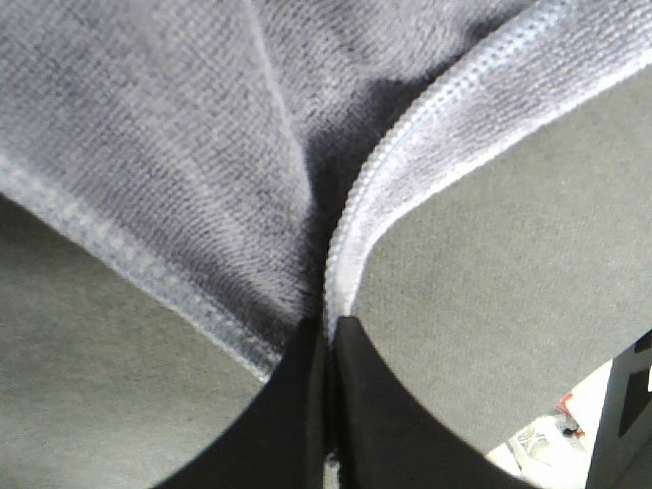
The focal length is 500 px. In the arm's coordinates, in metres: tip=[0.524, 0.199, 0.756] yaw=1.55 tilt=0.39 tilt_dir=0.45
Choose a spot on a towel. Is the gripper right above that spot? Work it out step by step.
Towel: at (183, 153)
Going straight down, the gripper lands at: (314, 312)
Offset right in the picture ≈ -0.027 m
Offset up in the picture ≈ 0.044 m
Picture right, in the arm's axes = (cos(yaw), sin(yaw)) = (cos(1.55), sin(1.55)) = (0.021, 1.000)
Picture up, in the arm's axes = (-sin(yaw), cos(yaw)) = (-1.000, 0.021)
Move = offset right × picture right + offset up × picture up = -0.027 × (0.021, 1.000) + 0.044 × (-1.000, 0.021) = (-0.045, -0.026) m
New position = tip + move = (0.524, 0.199) + (-0.045, -0.026) = (0.479, 0.173) m
Distance to move = √((-0.045)² + (-0.026)²) = 0.052 m
Lined up (within 0.02 m)? 0.052 ≥ 0.02, so no
